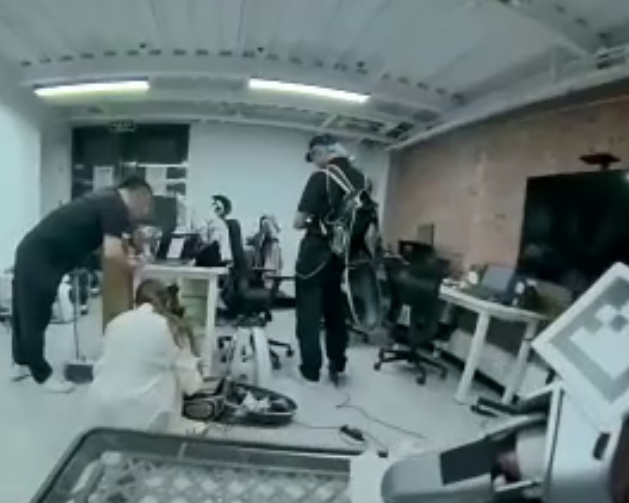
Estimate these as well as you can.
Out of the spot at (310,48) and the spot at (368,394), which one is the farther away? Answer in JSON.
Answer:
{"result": "spot at (310,48)"}
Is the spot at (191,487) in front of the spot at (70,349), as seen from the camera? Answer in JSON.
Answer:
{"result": true}
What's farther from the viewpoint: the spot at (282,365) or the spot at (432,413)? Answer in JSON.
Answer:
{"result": "spot at (282,365)"}
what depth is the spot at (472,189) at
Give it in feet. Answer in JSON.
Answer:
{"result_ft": 12.8}
